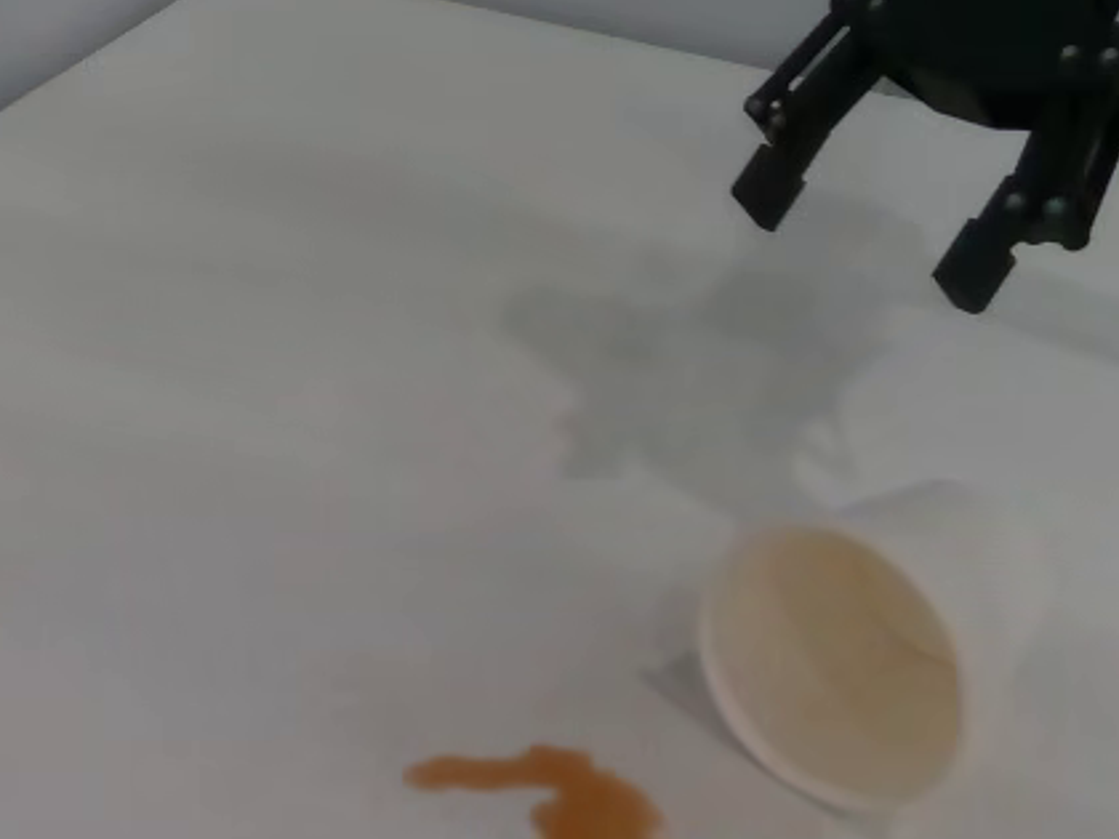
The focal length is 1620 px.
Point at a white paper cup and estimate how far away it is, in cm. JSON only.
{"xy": [867, 632], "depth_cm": 44.4}
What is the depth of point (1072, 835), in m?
0.42
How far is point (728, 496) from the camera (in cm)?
53.5
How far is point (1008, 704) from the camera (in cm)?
46.2
